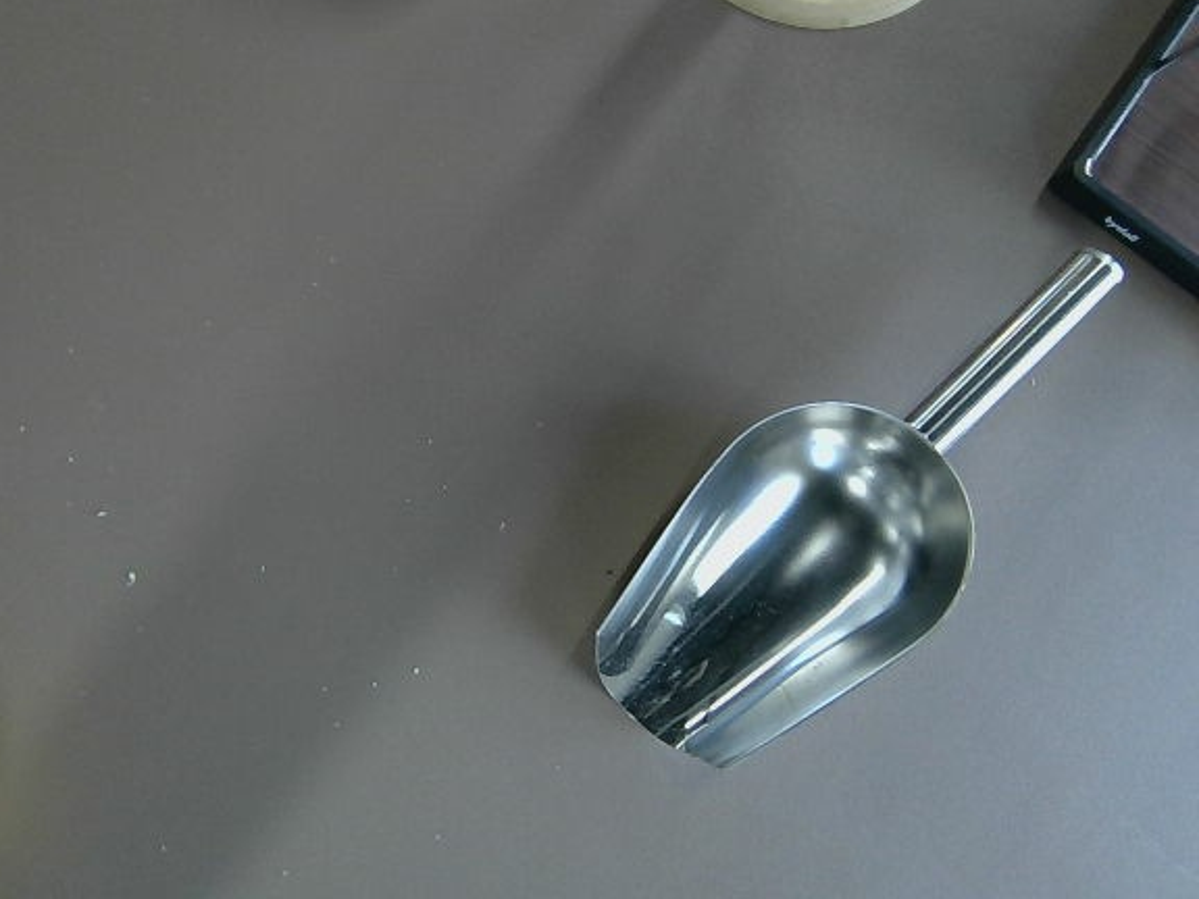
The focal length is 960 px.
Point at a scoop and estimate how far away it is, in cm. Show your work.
Location: (796, 577)
Edge pixels: (642, 724), (1110, 256)
Span in the image = √((1110 - 642)² + (724 - 256)²) = 662 px
Physical span ≈ 23.9 cm
Distance = focal length × physical span / span in the image = 960 × 23.9 / 662 = 34.7 cm
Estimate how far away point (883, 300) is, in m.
0.395
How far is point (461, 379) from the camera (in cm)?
38.1
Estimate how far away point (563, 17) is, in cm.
40.3
